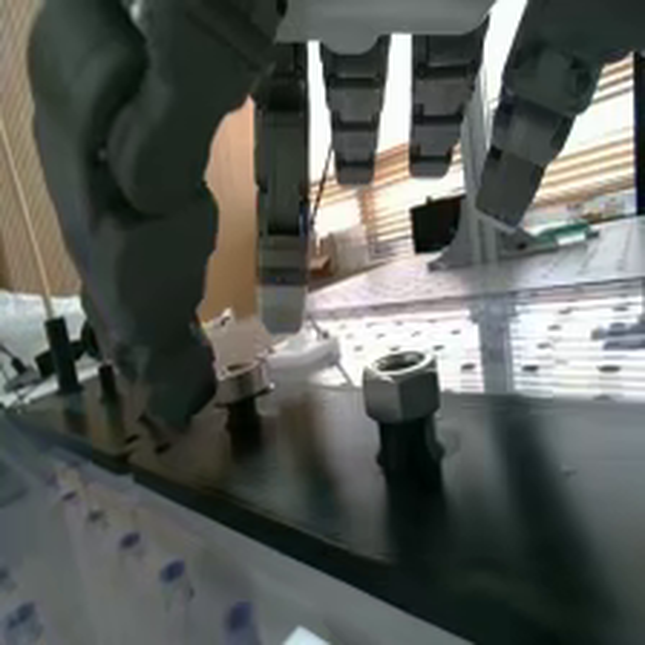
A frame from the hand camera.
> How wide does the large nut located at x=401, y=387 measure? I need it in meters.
Approximately 0.017m.
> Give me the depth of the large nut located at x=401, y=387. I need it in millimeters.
Approximately 92mm.
